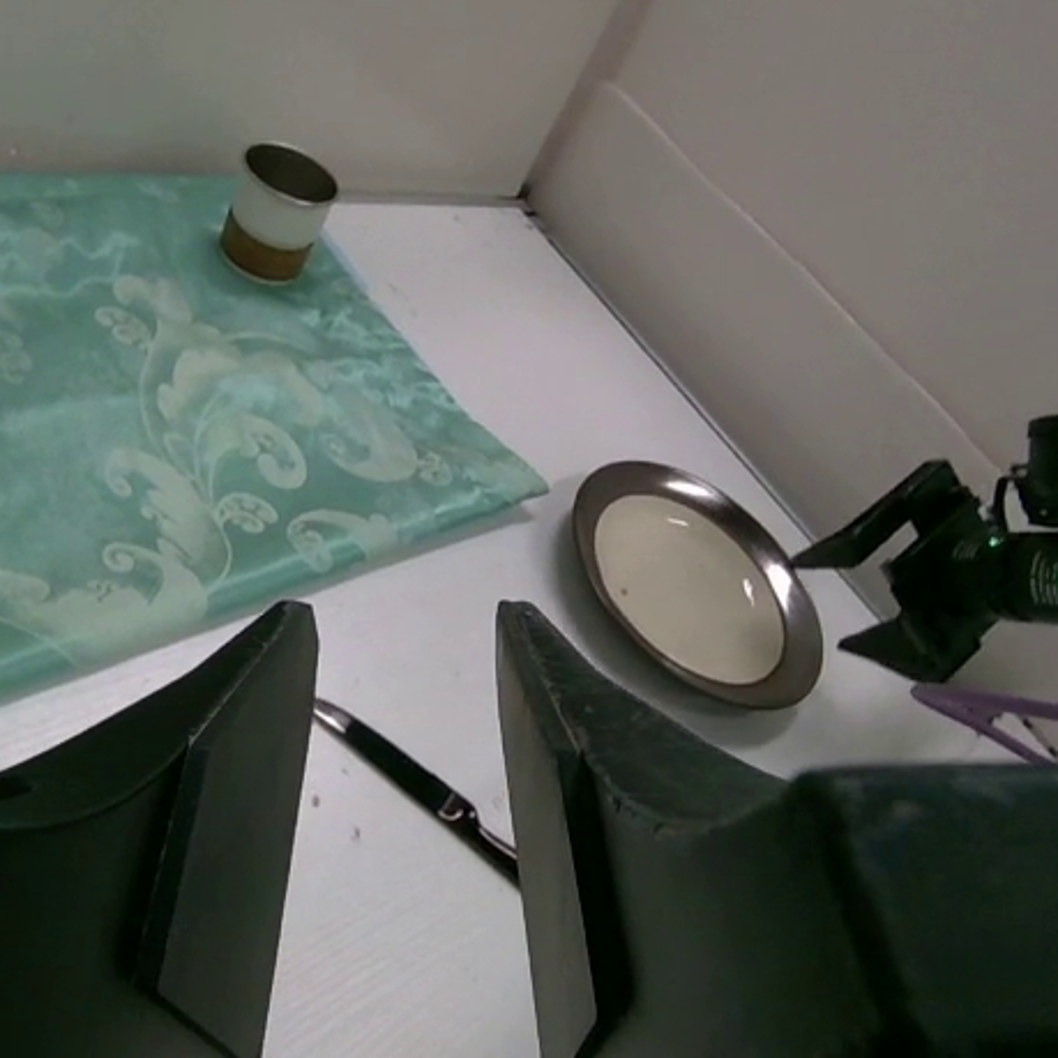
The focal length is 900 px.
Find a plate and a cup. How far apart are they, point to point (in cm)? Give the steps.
Plate: at (683, 563), depth ≈ 70.8 cm
Cup: at (286, 192), depth ≈ 69.3 cm
Difference across the image ≈ 42.2 cm
Depth difference = 70.8 − 69.3 = 1.5 cm
Straight-line distance = √(difference across the image² + depth difference²) = √(42.2² + 1.5²) = 42.2 cm
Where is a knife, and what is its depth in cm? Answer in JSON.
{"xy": [425, 791], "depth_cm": 49.1}
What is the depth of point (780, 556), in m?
0.73
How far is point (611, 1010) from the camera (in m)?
0.07
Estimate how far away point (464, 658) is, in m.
0.56
